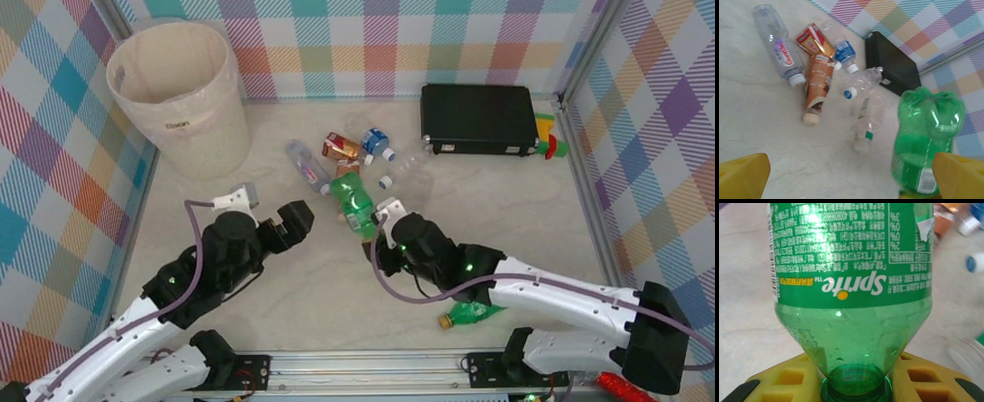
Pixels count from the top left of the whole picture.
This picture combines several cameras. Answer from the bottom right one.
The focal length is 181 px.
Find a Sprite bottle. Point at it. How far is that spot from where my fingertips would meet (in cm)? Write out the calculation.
Where the fingertips would meet: pixel (856, 360), depth ≈ 9.3 cm
Sprite bottle: pixel (850, 272), depth ≈ 5.5 cm
Forward = object depth - fingertip depth = 5.5 - 9.3 = -3.8 cm
Right of the fingertips ≈ -0.2 cm
Down from the fingertips ≈ -4.1 cm
Straight-line distance = sqrt(forward^2 + right^2 + down^2) = sqrt((-3.8)^2 + (-0.2)^2 + (-4.1)^2) = 5.6 cm
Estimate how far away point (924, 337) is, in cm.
25.9
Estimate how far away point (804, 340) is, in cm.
6.4
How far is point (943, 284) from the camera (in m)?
0.294
